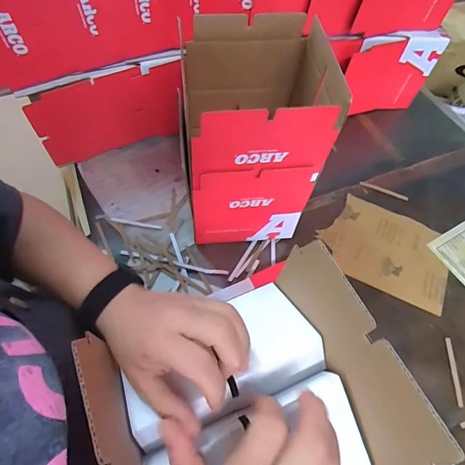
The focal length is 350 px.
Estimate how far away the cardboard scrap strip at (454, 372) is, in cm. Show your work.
Edge pixels: (447, 337), (461, 408)
Physical size ≈ 11.0 cm
Size in the image = sqrt((461 - 447)^2 + (408 - 337)^2) = 72 px
Depth = focal length * physical size / size in the image = 350 * 11.0 / 72 = 53.5 cm
